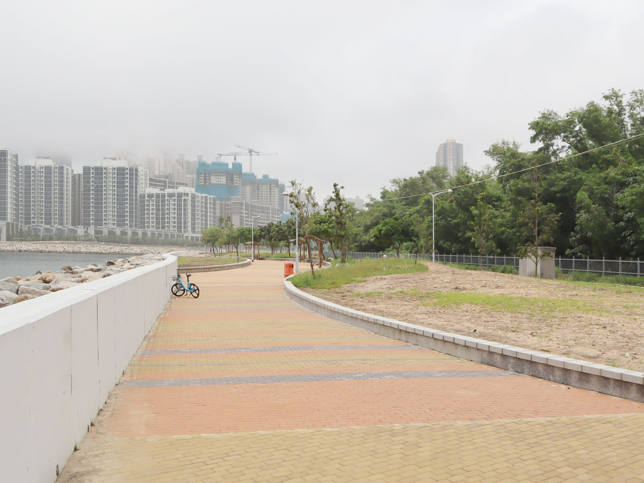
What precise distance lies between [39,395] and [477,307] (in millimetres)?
11700

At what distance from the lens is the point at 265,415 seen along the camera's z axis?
5.65m

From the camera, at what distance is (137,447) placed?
15.2ft

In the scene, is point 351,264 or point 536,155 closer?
point 351,264

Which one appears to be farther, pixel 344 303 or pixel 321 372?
pixel 344 303

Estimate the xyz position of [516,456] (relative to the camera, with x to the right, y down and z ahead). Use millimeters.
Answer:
(1641, 1813, 4554)

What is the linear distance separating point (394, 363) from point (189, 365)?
10.2ft

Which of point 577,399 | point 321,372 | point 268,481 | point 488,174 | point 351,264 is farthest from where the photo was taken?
point 488,174

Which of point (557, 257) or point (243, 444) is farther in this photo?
point (557, 257)

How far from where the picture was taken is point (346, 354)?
29.3ft

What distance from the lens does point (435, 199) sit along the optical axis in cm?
5741

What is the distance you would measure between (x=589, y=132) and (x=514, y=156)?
5837 millimetres

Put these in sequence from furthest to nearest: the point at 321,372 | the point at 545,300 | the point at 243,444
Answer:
1. the point at 545,300
2. the point at 321,372
3. the point at 243,444

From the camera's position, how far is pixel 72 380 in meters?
4.52

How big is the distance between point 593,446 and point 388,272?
67.3 ft

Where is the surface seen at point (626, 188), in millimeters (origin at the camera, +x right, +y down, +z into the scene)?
(19245, -3337, 34125)

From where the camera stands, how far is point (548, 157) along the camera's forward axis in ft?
142

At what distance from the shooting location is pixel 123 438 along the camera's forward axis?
487cm

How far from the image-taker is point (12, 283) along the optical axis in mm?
16672

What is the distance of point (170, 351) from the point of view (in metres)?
9.19

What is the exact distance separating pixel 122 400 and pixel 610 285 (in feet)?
68.3

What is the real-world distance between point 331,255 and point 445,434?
6840cm

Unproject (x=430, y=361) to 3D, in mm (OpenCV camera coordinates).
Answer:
(1705, 1892, 8515)
